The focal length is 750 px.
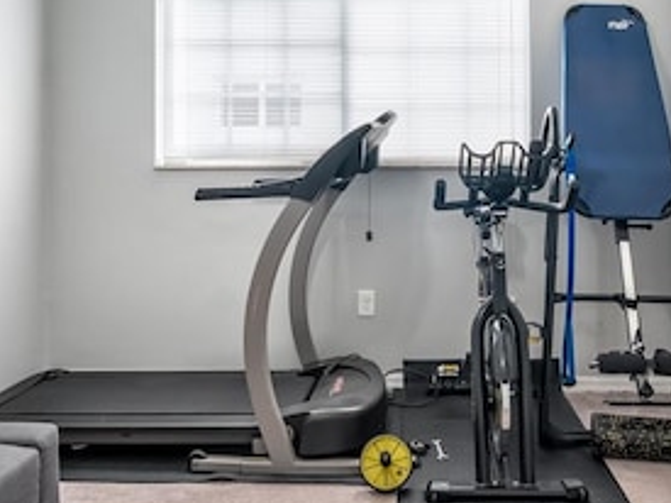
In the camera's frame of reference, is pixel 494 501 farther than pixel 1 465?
Yes

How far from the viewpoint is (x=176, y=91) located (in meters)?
3.80

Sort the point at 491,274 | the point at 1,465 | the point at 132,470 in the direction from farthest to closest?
the point at 132,470 > the point at 491,274 > the point at 1,465

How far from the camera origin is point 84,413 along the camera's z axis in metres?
3.21

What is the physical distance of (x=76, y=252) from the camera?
3.90 meters

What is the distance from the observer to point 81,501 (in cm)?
272

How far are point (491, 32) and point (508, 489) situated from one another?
2.13m

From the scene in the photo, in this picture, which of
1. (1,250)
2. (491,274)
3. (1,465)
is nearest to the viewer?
(1,465)

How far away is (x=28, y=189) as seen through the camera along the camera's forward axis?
3.73m

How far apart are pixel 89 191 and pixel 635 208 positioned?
103 inches

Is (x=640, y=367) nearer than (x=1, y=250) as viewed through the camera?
Yes

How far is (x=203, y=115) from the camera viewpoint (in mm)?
3790

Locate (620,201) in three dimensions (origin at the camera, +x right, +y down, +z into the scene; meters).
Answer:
(1.19, -0.21, 3.02)

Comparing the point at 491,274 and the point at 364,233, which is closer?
the point at 491,274

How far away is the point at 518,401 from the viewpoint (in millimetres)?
2472

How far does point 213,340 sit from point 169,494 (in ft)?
3.78

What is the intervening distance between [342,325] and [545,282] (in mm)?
1036

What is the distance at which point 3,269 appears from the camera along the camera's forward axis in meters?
3.56

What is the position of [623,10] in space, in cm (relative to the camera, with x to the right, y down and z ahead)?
(130, -109, 318)

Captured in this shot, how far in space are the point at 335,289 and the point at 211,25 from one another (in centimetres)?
146

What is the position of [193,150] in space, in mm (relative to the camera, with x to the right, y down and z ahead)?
(-696, -520, 3805)

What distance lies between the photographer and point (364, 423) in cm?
289

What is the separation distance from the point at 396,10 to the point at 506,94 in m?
0.68
